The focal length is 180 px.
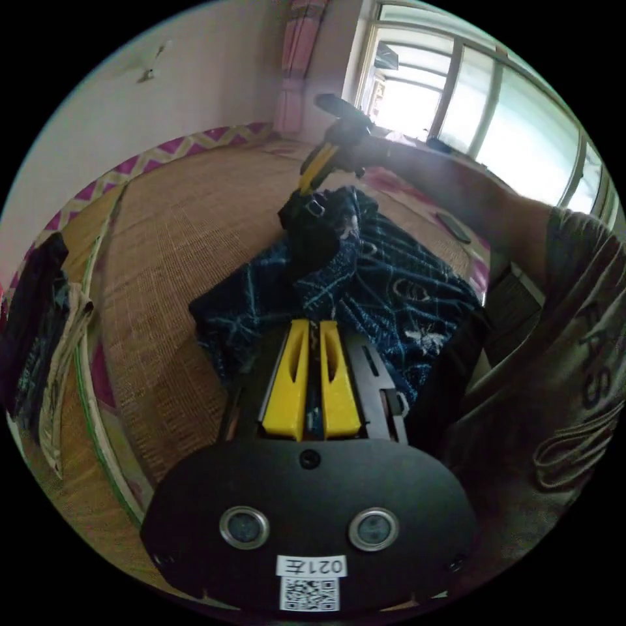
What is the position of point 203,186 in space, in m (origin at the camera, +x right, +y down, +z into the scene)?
(-0.515, -0.609, 0.617)

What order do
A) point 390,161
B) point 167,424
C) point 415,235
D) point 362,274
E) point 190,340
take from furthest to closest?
point 390,161
point 415,235
point 362,274
point 190,340
point 167,424

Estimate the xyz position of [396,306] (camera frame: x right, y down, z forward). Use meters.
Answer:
(0.176, -0.029, 0.375)

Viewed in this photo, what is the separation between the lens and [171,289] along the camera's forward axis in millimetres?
328

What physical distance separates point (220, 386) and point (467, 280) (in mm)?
735

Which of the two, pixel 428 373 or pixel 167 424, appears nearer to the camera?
pixel 167 424

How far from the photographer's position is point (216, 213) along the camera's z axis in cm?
49.1

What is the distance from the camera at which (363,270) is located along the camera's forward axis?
1.346ft

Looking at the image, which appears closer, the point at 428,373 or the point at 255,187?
the point at 428,373

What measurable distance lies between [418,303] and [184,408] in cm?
51.0

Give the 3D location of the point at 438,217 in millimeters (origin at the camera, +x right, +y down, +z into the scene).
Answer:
(615, -507, 707)

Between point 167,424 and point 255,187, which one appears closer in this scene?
point 167,424

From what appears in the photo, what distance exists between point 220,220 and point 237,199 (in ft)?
0.51

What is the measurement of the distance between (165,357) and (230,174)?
948mm

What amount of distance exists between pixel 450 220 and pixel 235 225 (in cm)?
99.4

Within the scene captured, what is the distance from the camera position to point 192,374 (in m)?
0.26

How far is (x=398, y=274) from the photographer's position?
42.2cm

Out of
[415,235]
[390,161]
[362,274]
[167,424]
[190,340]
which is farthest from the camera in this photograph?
[390,161]

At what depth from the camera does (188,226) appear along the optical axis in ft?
1.46

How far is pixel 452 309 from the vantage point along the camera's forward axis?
38.9 cm

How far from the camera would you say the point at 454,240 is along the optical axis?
2.006 feet

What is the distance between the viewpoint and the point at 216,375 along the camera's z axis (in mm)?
264

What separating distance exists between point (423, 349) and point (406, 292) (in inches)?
5.74
